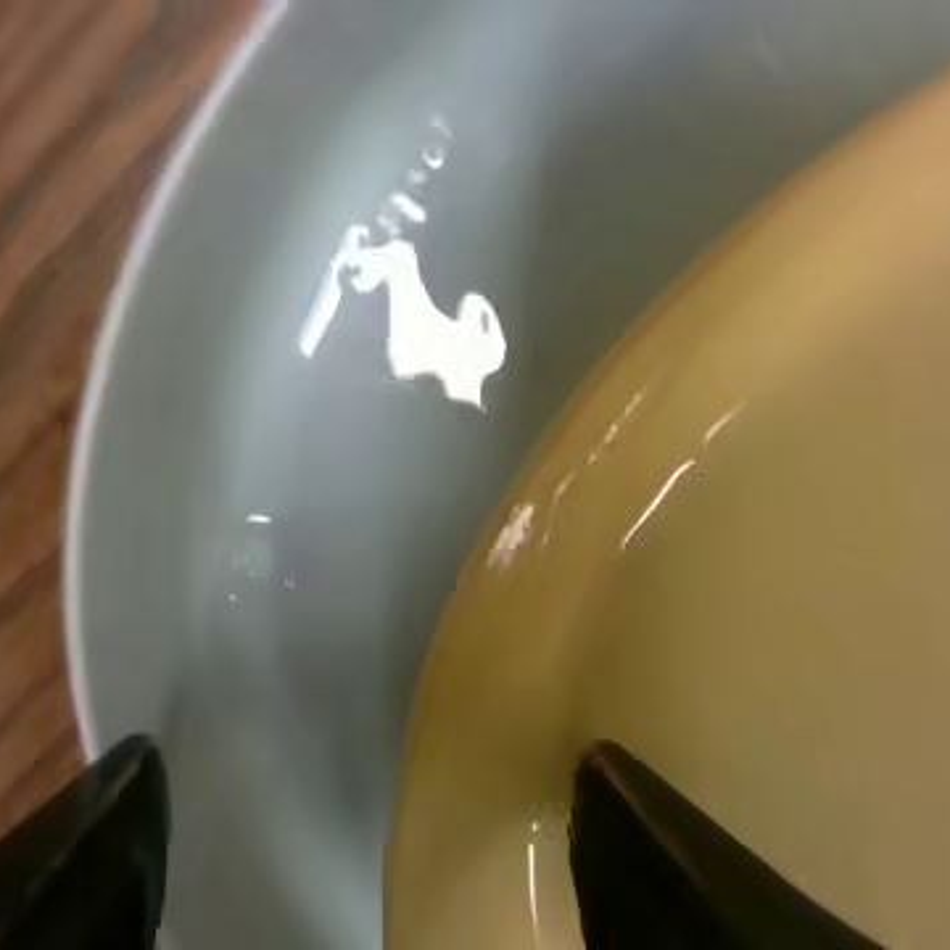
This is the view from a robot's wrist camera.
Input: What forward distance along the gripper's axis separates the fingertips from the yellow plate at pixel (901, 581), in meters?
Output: 0.007 m
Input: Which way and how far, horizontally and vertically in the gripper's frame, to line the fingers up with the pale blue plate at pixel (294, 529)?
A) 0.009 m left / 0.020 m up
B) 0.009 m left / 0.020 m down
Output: A
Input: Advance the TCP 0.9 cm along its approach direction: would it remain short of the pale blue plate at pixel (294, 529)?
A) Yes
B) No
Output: A
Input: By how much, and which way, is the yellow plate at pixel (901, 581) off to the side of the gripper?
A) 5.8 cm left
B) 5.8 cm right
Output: B
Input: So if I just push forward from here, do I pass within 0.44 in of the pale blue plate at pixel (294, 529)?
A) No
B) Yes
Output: A
